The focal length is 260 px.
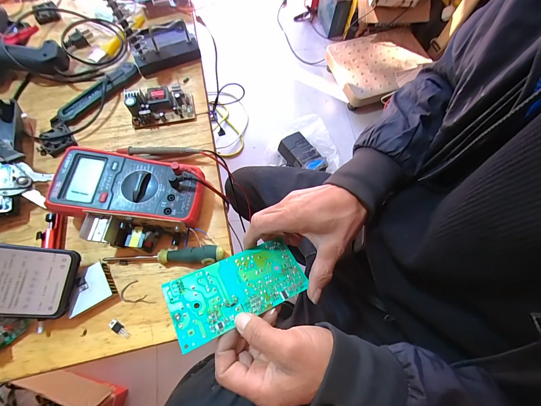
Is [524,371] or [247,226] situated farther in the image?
[247,226]

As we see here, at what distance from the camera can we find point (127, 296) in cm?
33.7

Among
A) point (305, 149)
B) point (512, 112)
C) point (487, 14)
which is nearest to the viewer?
point (512, 112)

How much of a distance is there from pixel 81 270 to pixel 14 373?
0.127 m

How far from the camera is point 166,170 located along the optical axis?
0.358 metres

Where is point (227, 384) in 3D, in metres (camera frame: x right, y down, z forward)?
(-0.039, 0.164, 0.238)

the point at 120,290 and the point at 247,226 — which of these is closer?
the point at 120,290

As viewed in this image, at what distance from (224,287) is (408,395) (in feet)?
0.625

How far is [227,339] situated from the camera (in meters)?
0.257

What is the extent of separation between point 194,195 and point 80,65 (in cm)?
32.1

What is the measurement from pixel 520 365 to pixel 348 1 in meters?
1.391

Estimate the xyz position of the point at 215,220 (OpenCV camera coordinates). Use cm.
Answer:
(-7.9, 2.5, 37.8)

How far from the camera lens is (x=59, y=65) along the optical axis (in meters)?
0.423

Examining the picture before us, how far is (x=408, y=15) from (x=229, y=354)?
1.400 meters

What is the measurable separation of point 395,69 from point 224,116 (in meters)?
0.744

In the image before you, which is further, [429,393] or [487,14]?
[487,14]

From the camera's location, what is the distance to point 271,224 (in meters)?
0.294

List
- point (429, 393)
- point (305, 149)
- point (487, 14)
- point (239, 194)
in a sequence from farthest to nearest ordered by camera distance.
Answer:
1. point (305, 149)
2. point (239, 194)
3. point (487, 14)
4. point (429, 393)

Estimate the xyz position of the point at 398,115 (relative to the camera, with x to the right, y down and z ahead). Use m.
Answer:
(0.156, -0.107, 0.323)

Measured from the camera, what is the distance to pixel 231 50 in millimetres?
1195

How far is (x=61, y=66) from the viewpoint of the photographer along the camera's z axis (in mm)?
425

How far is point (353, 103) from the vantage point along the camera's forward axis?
3.603ft

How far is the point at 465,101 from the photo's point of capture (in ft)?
0.819
